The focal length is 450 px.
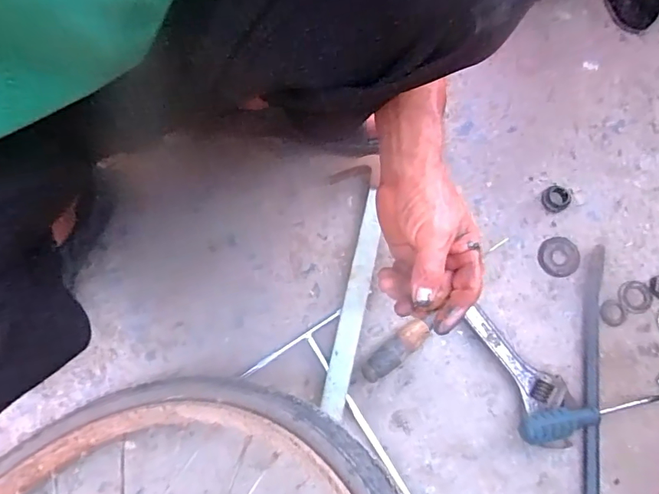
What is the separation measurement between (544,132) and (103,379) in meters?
0.649

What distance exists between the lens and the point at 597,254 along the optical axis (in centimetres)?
57.2

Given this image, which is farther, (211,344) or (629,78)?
(629,78)

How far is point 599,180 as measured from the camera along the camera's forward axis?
1.975ft

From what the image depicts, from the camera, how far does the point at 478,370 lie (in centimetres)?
53.6

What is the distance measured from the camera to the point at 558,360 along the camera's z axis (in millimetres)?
539

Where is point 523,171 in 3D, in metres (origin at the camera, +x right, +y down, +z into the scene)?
(0.263, -0.101, 0.606)

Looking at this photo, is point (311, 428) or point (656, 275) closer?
point (311, 428)

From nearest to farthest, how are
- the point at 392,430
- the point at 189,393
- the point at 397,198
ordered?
the point at 397,198
the point at 189,393
the point at 392,430

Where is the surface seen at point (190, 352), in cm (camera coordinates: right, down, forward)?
(-16.7, 12.8, 55.2)

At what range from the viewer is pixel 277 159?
2.036 ft

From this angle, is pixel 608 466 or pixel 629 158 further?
pixel 629 158

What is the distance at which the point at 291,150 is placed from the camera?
62.1cm

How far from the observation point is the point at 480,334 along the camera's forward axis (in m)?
0.537

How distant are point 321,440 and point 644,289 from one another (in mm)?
453

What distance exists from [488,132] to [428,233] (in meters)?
0.333

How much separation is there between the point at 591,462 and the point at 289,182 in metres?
0.495

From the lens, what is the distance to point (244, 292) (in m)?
0.568

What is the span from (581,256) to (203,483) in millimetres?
533

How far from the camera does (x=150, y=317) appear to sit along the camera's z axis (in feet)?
1.843

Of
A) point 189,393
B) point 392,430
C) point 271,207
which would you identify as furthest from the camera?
point 271,207

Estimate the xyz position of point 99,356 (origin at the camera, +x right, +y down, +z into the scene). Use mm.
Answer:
(-273, 131, 549)

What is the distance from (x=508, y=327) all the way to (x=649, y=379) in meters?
0.173
